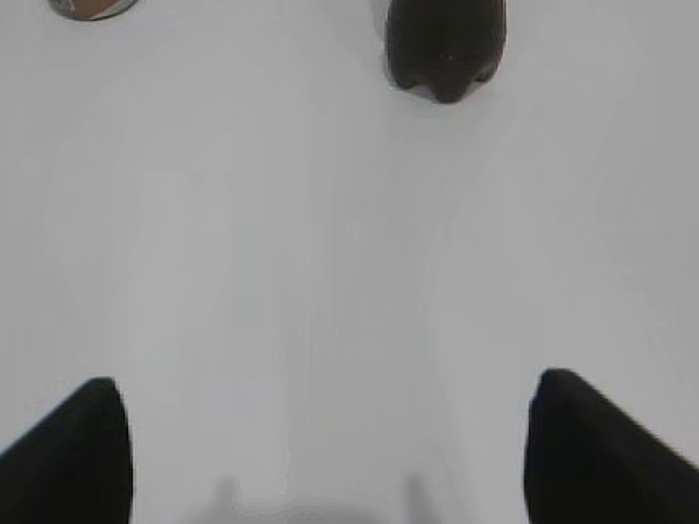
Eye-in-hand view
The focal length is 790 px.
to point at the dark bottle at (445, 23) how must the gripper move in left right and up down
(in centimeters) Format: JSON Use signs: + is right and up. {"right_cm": 5.6, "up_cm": 2.6}
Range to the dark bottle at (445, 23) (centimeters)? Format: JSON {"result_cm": 35.9}
